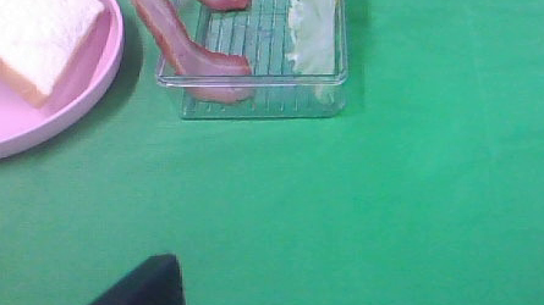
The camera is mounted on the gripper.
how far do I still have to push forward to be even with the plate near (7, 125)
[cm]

About 31.6 cm.

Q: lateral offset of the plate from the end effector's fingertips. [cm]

Just about 24.5 cm left.

